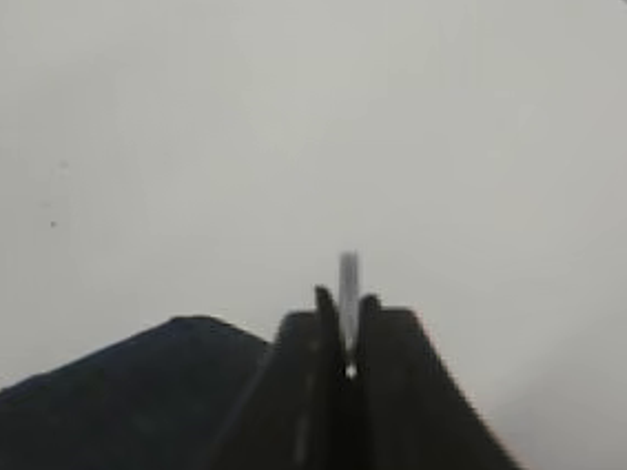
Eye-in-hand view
How much further from the camera does the point at column 45, row 147 appear to be than the point at column 466, row 360 (cm)?
7.9 cm

Compared with the point at column 395, row 344, is the point at column 5, row 16 closer to the camera? Reply YES or NO.
NO

Depth estimate for the point at column 415, row 125, please. (in cm)
41.2 cm

What's the range from the camera to the point at column 326, row 366 (cm)?
10.3 cm

Estimate the distance from the camera to the point at column 213, row 171. (in cm)
41.3 cm

Could you tell me how far apart the point at column 213, row 171 and the point at column 5, row 16 really are (cm)?
13.8 cm

how far away is the point at column 45, row 147 from the point at column 395, row 344
(in cm)
34.7 cm

